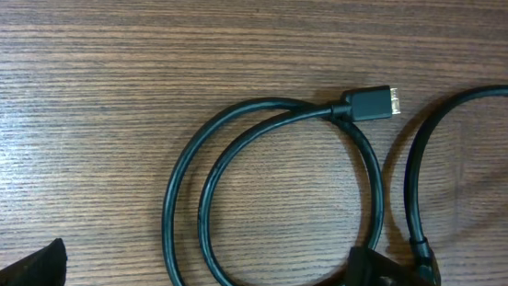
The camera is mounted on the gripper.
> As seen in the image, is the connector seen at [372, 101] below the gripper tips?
no
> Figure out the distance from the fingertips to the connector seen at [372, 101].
0.105 meters
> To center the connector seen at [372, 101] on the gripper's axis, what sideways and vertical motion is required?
0.075 meters to the right, 0.035 meters up
